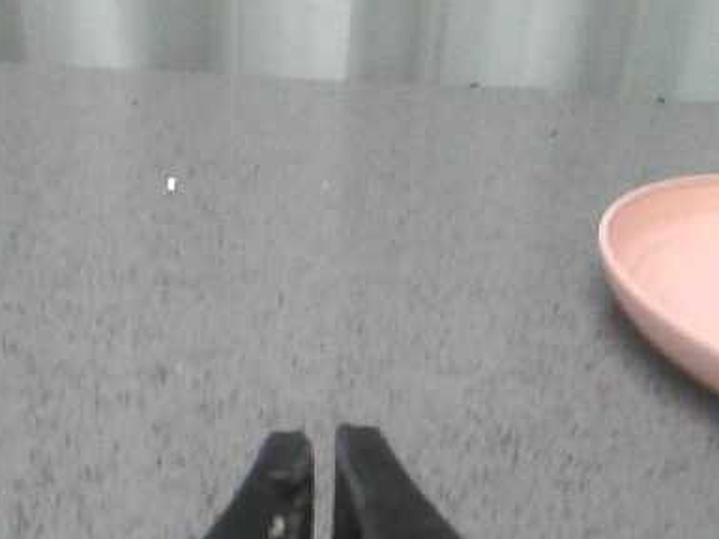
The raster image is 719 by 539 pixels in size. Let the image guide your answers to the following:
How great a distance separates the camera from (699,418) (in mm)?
289

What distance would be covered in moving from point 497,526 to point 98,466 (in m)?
0.11

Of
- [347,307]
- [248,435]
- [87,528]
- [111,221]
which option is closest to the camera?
[87,528]

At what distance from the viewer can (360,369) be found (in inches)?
11.84

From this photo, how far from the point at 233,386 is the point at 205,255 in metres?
0.10

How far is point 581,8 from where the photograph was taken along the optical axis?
62.3 cm

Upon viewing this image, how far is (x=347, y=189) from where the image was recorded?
453 millimetres

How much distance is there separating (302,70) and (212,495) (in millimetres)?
452

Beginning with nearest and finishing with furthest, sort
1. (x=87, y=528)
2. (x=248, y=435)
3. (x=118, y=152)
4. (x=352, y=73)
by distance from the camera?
(x=87, y=528), (x=248, y=435), (x=118, y=152), (x=352, y=73)

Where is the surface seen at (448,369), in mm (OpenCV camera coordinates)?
(29, 33, 305)

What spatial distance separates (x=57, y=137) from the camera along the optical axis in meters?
0.49

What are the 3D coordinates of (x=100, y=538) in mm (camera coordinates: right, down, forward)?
(-63, 65, 221)

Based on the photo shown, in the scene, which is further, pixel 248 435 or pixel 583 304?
pixel 583 304

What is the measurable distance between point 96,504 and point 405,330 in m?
0.13

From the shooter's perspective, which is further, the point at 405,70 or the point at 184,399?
the point at 405,70

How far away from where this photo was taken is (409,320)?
33.3 cm

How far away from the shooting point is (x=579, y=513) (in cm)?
24.4

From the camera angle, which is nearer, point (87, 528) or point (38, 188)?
point (87, 528)

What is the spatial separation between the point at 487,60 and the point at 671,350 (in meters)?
0.40

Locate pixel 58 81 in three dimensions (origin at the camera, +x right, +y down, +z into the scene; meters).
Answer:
(-0.195, -0.122, 0.595)

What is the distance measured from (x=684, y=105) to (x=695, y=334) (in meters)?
0.41

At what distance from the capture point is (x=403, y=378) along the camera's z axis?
297 mm

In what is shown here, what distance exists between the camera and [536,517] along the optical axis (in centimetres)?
24.1
